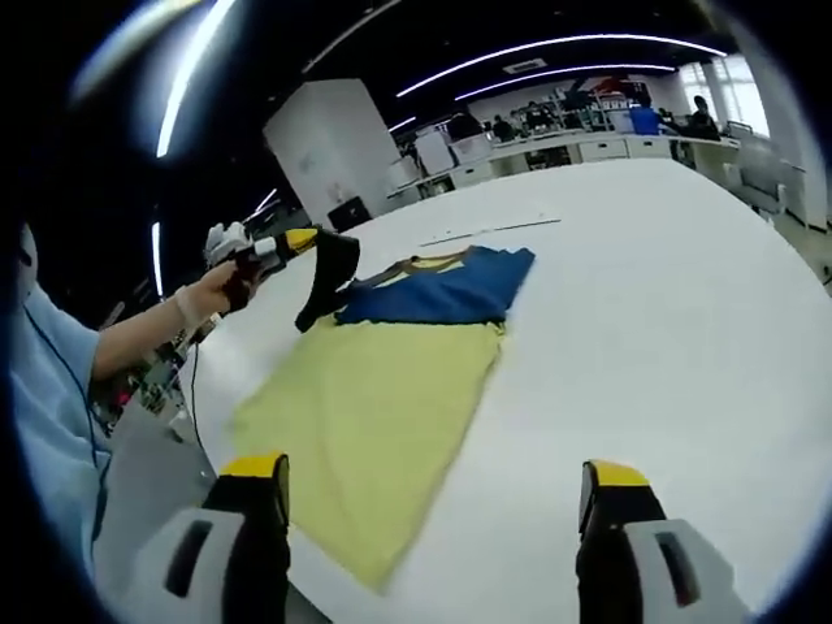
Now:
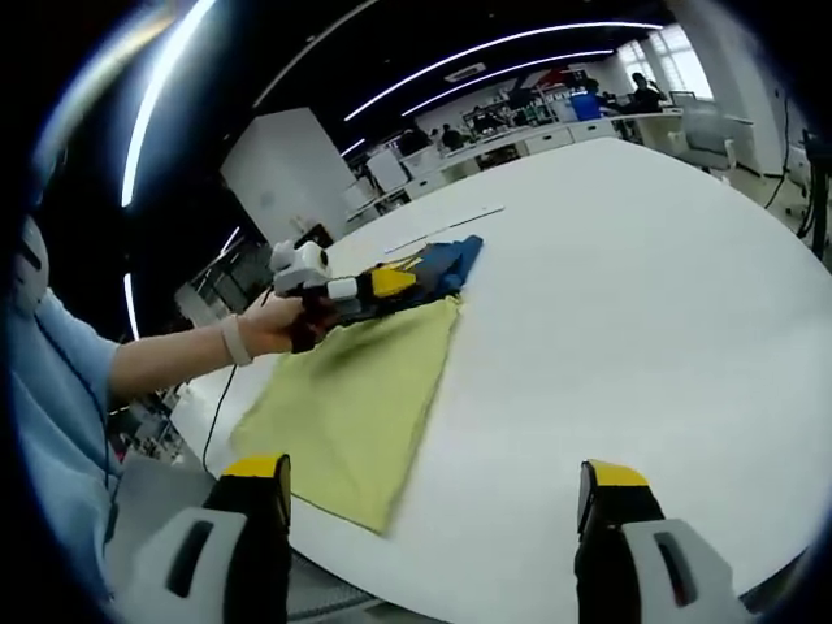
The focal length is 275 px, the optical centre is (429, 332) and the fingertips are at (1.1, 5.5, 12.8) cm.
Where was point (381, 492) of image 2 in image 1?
[385, 548]
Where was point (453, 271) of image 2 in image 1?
[498, 287]
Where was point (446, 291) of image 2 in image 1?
[489, 315]
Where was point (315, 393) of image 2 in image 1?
[324, 392]
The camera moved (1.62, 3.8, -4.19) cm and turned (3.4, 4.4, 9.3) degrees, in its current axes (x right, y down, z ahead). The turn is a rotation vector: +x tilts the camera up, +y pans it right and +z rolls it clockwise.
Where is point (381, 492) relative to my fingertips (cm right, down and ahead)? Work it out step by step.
Match in image 1: (385, 548)
Lens distortion: too large to triangulate
Depth ≈ 16.5 cm
Right of the camera ≈ -3.3 cm
Down from the camera ≈ 11.0 cm
From the fingertips = (right, down, depth) − fingertips = (-3.3, 11.0, 16.5) − (1.1, 5.5, 12.8) = (-4.4, 5.5, 3.7) cm
Would closing now pinch that exact spot? no
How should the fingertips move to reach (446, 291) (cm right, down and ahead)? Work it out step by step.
Match in image 1: (489, 315)
Lens distortion: small
Without the rotation = (489, 315) rotated by (-3.4, -4.4, -9.3) degrees = (465, 324)
Parallax in y = 324 − 291 = 33 px
Pixels from centre = 324 − 332 = -8 px
Depth = (focal length × move down − pixels from centre × move ahead) / parallax = (275 × 3.8 − (-8) × (-4.19)) / 33 = (1045 − 33.52) / 33 = 1011.48 / 33 = 30.7 cm
Right of the camera = (x − centre x) × depth / focal length = (446 − 429) × 30.7 / 275 = 1.9 cm
Down from the camera = (y − centre y) × depth / focal length = (291 − 332) × 30.7 / 275 = -4.6 cm
From the fingertips = (right, down, depth) − fingertips = (1.9, -4.6, 30.7) − (1.1, 5.5, 12.8) = (0.8, -10.1, 17.9) cm
Would closing now pinch that exact spot? no
